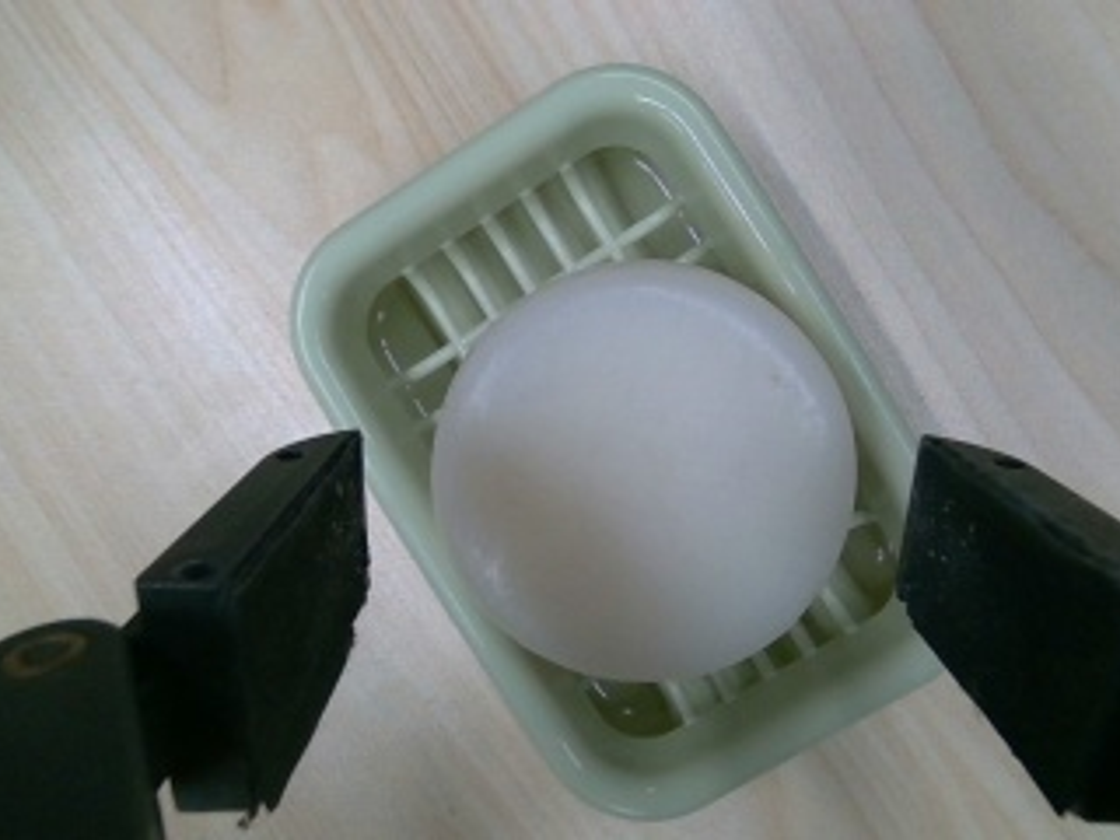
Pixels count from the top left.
Quick one: is the pale green soap dish at pixel x=603, y=180 under 130 millimeters wide? Format: JSON
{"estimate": true}
In the real world, how wide is the smooth white rounded soap at pixel x=645, y=456? In mm, please. A rough figure will do. Format: JSON
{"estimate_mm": 63}
In terms of depth, which comes first from the camera: the pale green soap dish at pixel x=603, y=180 or the smooth white rounded soap at pixel x=645, y=456? Format: JSON
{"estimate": "smooth white rounded soap"}
